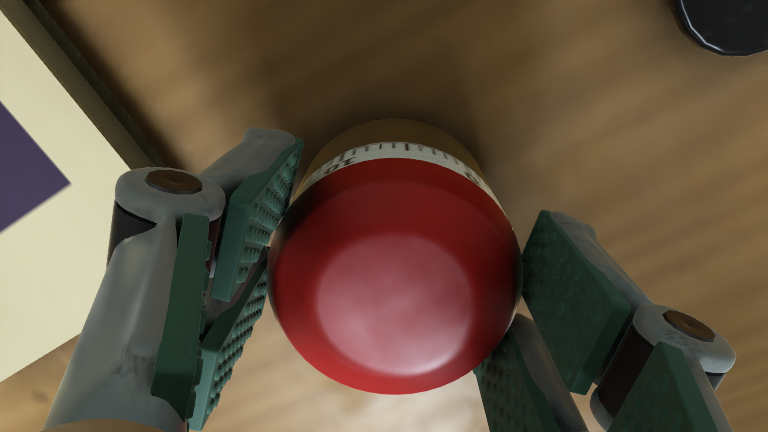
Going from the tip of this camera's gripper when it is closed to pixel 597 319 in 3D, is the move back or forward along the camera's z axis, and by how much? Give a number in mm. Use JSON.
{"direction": "back", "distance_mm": 31}

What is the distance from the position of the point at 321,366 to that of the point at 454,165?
0.058 metres

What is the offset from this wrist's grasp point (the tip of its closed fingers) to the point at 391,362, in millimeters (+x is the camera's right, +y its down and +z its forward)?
(-1, 17, 1)

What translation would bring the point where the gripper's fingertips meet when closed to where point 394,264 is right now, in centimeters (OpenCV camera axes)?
(0.0, -0.7, -0.8)

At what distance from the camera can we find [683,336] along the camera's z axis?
0.087 meters

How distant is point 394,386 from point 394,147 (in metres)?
0.058

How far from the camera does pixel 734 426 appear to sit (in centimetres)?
21.1

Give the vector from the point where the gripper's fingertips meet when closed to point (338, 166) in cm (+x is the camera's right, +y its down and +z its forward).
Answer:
(-1.3, -2.9, -0.1)

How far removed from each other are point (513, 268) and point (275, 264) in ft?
0.178

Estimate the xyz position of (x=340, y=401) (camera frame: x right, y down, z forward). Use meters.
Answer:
(-0.017, 0.071, 0.210)

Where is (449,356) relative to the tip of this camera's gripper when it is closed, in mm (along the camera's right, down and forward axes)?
(13, 15, 0)

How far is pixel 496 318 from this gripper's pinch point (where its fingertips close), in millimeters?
24

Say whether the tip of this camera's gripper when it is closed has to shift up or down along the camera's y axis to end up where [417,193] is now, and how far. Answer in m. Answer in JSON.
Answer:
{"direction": "up", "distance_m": 0.023}

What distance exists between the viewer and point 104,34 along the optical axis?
0.163 meters

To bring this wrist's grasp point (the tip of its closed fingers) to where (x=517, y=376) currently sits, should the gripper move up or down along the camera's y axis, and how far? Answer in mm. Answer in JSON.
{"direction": "down", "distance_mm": 18}

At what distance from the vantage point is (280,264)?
0.408 ft

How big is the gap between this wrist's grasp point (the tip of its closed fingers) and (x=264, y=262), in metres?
0.033

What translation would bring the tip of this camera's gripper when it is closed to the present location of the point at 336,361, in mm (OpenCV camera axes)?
(-14, 17, 2)

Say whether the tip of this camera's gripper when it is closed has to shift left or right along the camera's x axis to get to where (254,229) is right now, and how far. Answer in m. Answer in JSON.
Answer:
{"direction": "left", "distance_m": 0.026}

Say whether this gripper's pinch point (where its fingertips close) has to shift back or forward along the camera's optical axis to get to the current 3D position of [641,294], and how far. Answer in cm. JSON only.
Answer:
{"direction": "back", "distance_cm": 2.6}
